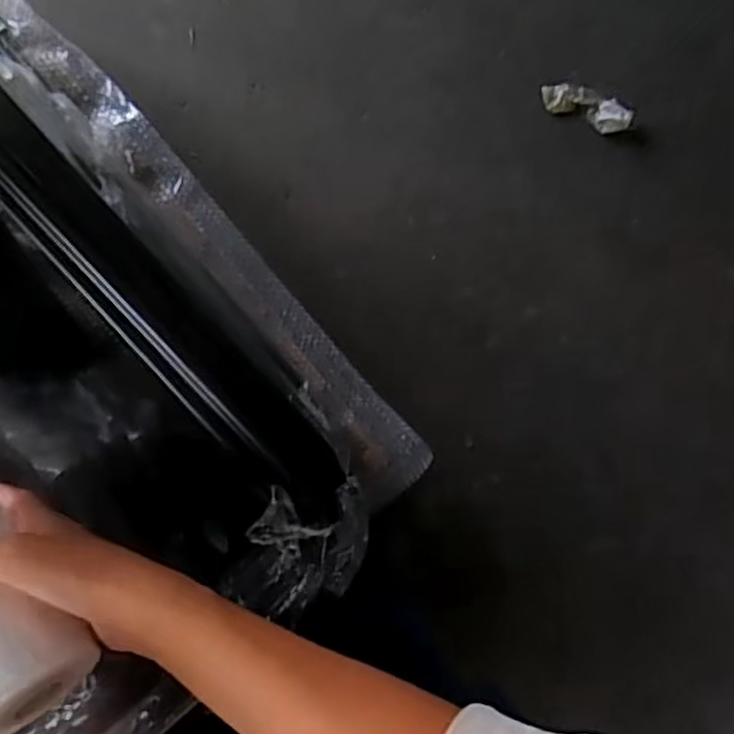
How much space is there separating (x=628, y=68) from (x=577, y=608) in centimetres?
100.9

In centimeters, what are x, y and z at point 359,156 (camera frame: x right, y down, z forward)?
(-1.3, -37.4, 124.2)

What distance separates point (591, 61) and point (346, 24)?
451 millimetres

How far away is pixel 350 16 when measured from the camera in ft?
4.018

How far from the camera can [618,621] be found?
4.331ft

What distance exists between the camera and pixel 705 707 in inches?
50.19

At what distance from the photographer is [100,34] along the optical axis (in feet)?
4.000

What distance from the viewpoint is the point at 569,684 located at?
51.71 inches

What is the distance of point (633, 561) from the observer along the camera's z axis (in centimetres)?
133.1

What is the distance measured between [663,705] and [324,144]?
118.3 centimetres

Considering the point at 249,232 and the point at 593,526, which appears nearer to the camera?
the point at 249,232

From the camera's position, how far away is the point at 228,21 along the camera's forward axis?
1.240 meters

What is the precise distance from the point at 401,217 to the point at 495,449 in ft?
1.446

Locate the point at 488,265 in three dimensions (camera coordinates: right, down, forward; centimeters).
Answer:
(22.0, -18.4, 126.9)

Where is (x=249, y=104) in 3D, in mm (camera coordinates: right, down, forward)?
(-210, -469, 1249)

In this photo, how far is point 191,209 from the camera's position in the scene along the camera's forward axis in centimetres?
108.9

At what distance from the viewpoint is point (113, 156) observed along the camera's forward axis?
1.044 m

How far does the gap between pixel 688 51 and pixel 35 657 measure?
1.362 metres

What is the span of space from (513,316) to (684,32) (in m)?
0.579
